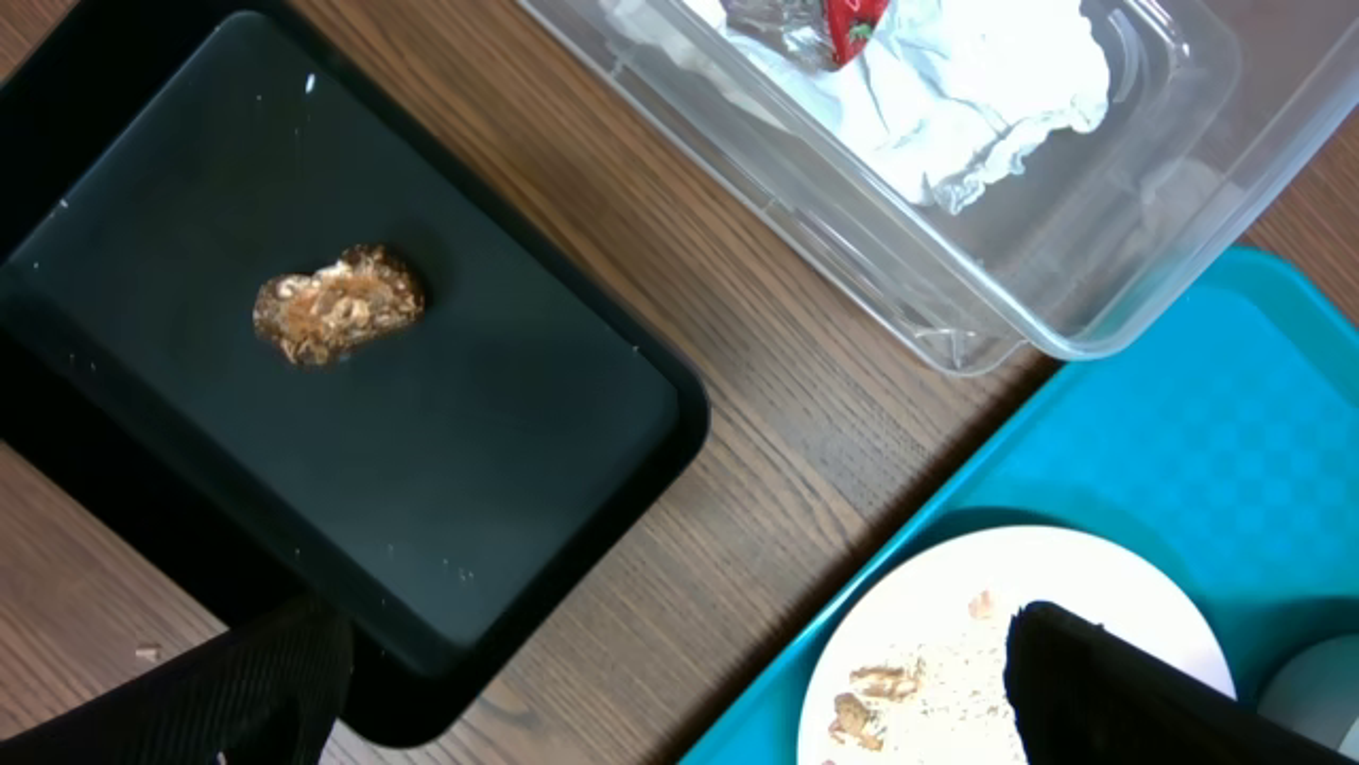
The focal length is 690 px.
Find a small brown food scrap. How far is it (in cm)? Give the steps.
Position in the image: (328, 311)
Edge pixels: (265, 337), (411, 269)
Apparent span = sqrt((411 - 265)^2 + (337 - 269)^2) = 161 px
Physical span ≈ 6.4 cm
Depth = focal length * physical span / apparent span = 690 * 6.4 / 161 = 27.4 cm
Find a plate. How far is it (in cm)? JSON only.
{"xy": [1026, 564], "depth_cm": 29.5}
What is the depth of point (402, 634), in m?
0.294
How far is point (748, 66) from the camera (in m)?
0.191
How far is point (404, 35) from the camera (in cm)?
29.1
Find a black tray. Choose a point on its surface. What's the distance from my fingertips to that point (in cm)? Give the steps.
Where the fingertips would meet: pixel (674, 629), depth ≈ 9.5 cm
Black tray: pixel (417, 481), depth ≈ 29.4 cm
Ahead = object depth - fingertip depth = 29.4 - 9.5 = 19.9 cm
Right of the fingertips ≈ -11.2 cm
Down from the fingertips ≈ 0.7 cm
Total distance = sqrt(ahead^2 + right^2 + down^2) = sqrt(19.9^2 + (-11.2)^2 + 0.7^2) = 22.8 cm
